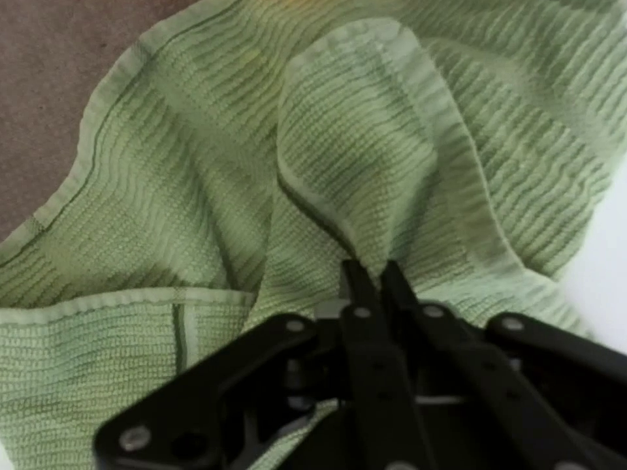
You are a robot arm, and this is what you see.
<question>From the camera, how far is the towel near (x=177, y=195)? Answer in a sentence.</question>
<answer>The z-distance from the camera to the towel near (x=177, y=195) is 0.175 m.</answer>
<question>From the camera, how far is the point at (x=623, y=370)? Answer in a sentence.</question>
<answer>The z-distance from the camera to the point at (x=623, y=370) is 0.107 m.</answer>
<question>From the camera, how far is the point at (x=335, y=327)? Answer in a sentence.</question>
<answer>The z-distance from the camera to the point at (x=335, y=327) is 0.130 m.</answer>
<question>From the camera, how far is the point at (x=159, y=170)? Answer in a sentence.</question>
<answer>The z-distance from the camera to the point at (x=159, y=170) is 0.175 m.</answer>
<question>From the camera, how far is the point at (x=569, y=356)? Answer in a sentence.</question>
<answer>The z-distance from the camera to the point at (x=569, y=356) is 0.111 m.</answer>
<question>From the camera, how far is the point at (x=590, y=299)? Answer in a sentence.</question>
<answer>The z-distance from the camera to the point at (x=590, y=299) is 0.196 m.</answer>
